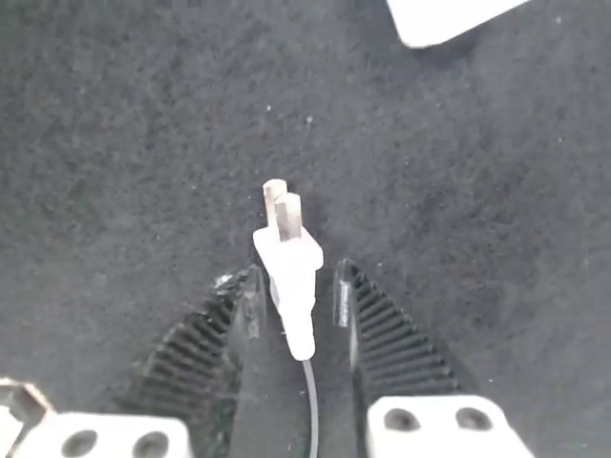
Q1. Looking at this photo, would you say the spot at (272, 363) is nearer to the camera than the spot at (503, 46)? Yes or no?
A1. no

Q2. Q: distance between the white two-prong plug at (291, 260) and the spot at (566, 231)?
A2. 8.8 centimetres

Q3. Which one is farther, camera-wise: the spot at (183, 382) or the spot at (149, 325)?
A3. the spot at (149, 325)

Q4. Could you estimate how far the white two-prong plug at (291, 260) is from the camera?
A4. 11.4 centimetres

Q5. Which is the closer of the two, the spot at (410, 262) or the spot at (381, 298)?
A5. the spot at (381, 298)

Q6. Give the depth of the spot at (566, 231) relative to the camera.
A6. 13.5 centimetres

Q7. Can you estimate how far the spot at (410, 262) is from the spot at (272, 363)?
A7. 5.5 centimetres

